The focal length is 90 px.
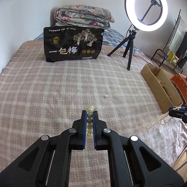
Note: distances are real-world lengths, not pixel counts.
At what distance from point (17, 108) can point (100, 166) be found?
0.819 ft

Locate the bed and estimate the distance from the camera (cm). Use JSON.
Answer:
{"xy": [31, 92], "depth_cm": 20.9}

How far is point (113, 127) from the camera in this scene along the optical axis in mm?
214

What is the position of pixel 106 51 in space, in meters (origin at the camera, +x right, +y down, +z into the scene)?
(0.079, -0.242, 0.472)

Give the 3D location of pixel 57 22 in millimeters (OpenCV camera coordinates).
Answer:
(-417, -848, 735)

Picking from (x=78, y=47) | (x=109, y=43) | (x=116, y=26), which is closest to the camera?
(x=78, y=47)

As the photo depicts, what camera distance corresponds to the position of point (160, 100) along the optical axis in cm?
30.0

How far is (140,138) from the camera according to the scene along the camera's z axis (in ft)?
0.675

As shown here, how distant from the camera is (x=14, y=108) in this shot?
0.166 meters

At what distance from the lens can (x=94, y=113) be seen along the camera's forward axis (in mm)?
111

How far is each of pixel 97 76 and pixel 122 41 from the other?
0.245m

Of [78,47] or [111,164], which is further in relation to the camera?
[78,47]

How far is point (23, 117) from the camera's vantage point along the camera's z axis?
164 mm

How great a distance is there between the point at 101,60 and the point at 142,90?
0.229m

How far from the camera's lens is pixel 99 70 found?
340 mm

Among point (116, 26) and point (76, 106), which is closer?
point (76, 106)

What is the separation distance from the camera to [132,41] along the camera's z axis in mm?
341

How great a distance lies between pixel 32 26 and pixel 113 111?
723 mm
